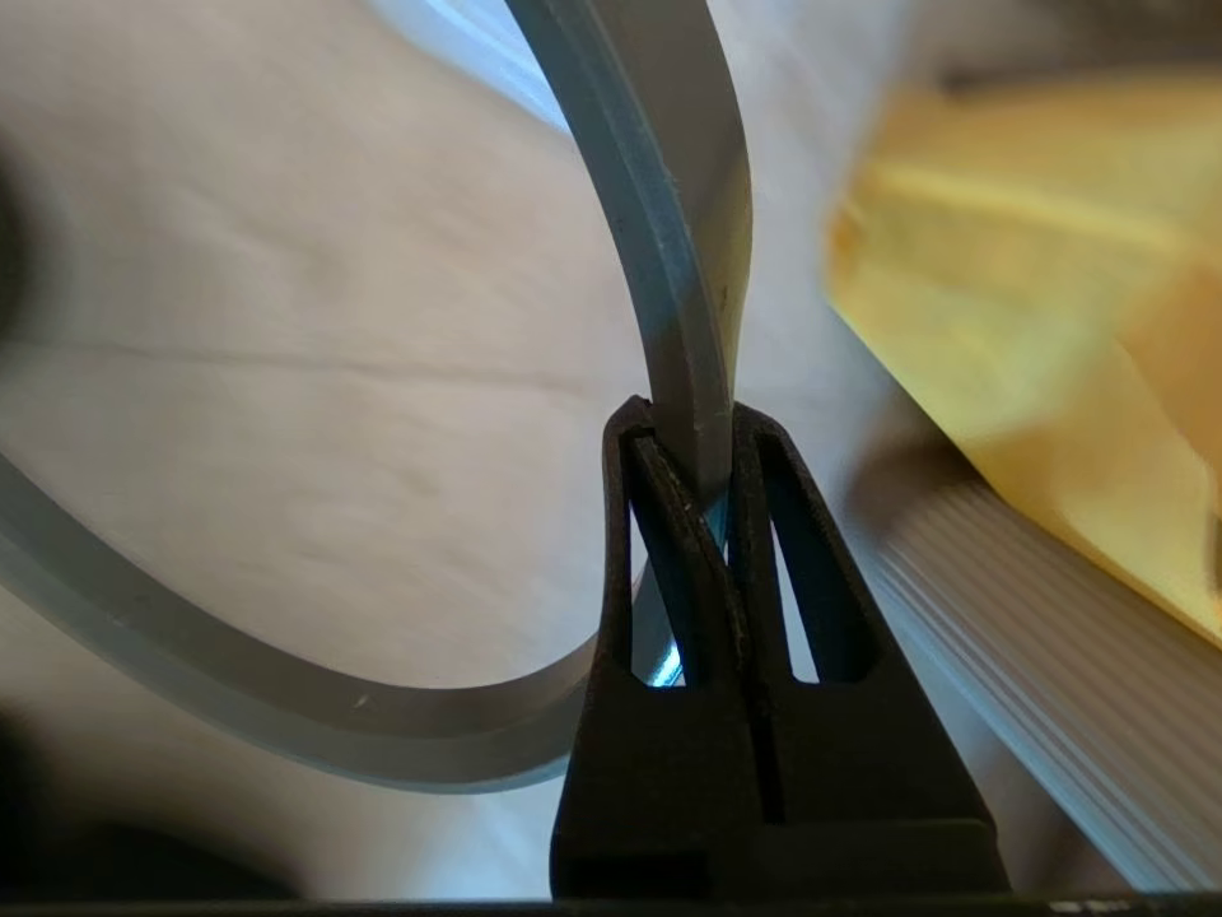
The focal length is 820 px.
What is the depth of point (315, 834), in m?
0.678
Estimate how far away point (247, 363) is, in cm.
53.5
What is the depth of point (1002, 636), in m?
0.469
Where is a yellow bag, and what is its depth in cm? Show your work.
Location: (1143, 256)
Edges: (1143, 79), (1143, 591)
Span in pixels = 591 − 79 = 512 px
True span ≈ 23.8 cm
Depth = focal length × true span / span in pixels = 820 × 23.8 / 512 = 38.1 cm
